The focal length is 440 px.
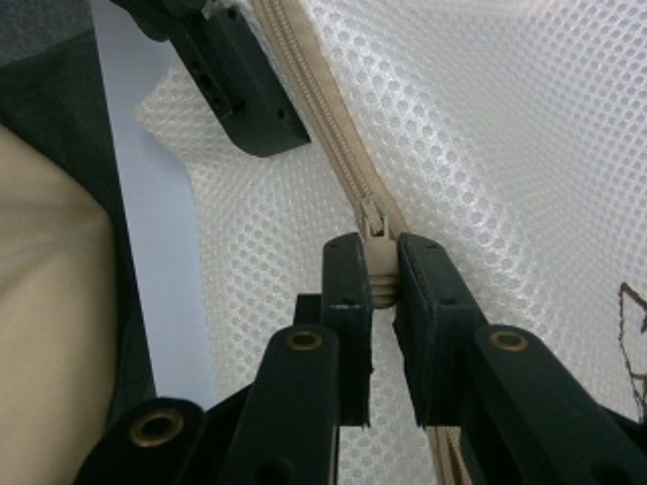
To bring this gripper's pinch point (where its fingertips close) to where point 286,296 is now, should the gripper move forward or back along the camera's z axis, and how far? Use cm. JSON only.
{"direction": "forward", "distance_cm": 3.7}

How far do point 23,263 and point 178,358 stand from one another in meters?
0.11

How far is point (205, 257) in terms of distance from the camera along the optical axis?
0.17 metres

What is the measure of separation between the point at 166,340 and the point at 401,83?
12.4cm

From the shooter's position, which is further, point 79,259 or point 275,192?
point 79,259

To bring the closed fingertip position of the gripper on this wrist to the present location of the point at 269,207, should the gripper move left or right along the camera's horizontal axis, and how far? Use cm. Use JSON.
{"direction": "left", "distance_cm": 3.3}

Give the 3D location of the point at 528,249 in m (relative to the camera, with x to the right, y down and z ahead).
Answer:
(0.050, 0.002, 0.105)

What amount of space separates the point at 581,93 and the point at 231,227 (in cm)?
14.0

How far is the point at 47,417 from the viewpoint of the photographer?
0.669 feet

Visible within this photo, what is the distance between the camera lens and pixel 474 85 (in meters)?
0.15

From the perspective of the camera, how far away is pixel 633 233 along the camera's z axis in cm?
15.2

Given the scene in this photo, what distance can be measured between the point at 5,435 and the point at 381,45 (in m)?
0.22

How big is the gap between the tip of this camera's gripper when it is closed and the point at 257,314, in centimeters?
5.8

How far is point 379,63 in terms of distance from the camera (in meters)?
0.10

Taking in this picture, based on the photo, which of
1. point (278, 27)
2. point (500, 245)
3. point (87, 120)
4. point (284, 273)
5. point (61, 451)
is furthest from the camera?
point (87, 120)

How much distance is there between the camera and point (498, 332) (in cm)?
6.8

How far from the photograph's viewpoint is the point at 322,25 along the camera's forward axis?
121 mm

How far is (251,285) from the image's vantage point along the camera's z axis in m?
0.16

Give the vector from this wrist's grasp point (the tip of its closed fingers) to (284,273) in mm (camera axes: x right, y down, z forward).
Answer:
(-27, 4, 39)

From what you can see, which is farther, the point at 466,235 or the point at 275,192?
the point at 275,192

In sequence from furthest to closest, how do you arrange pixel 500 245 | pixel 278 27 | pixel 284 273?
1. pixel 284 273
2. pixel 278 27
3. pixel 500 245

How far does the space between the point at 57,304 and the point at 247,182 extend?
0.423 feet

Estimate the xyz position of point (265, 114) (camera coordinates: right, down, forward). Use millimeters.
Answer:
(-18, -41, 142)

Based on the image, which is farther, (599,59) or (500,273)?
(599,59)

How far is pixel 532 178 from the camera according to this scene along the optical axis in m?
0.15

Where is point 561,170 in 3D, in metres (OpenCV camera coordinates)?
(0.087, -0.026, 0.157)
